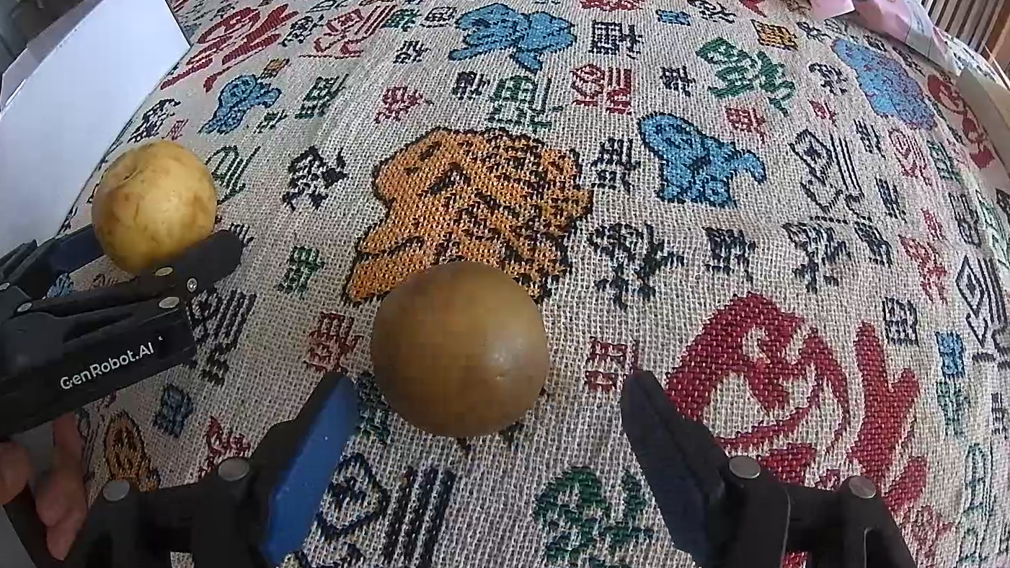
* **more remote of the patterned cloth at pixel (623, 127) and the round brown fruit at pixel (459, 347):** patterned cloth
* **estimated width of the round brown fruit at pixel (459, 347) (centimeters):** 4.7
